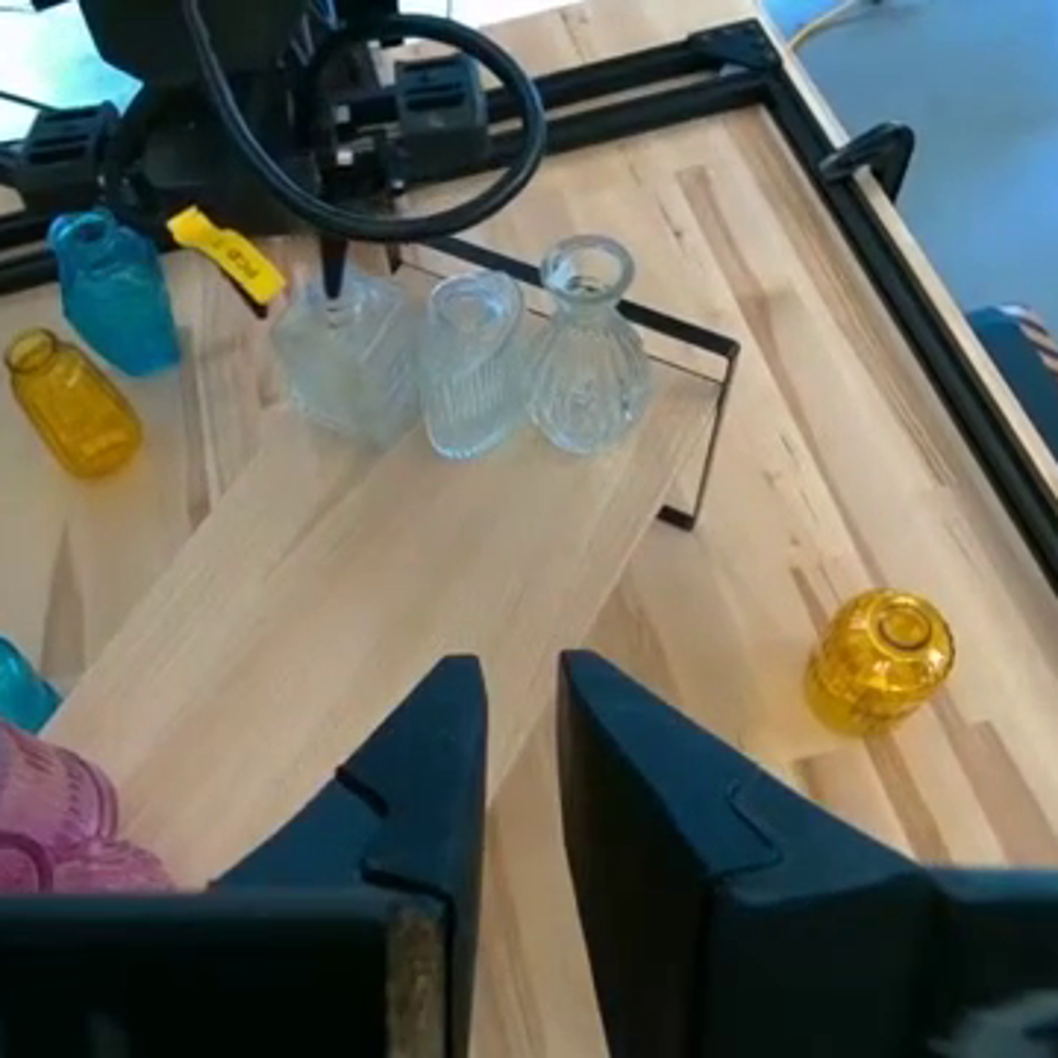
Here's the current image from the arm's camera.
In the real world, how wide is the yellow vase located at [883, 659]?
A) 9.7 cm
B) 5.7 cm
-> B)
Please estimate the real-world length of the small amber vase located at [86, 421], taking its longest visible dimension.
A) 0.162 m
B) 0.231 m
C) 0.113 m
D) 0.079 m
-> C)
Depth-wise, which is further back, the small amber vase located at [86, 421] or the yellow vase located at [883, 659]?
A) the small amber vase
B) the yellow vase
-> A)
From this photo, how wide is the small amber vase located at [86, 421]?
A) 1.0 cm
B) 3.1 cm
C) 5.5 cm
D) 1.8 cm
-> C)
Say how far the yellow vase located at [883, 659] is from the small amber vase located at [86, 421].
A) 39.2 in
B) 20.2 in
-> B)
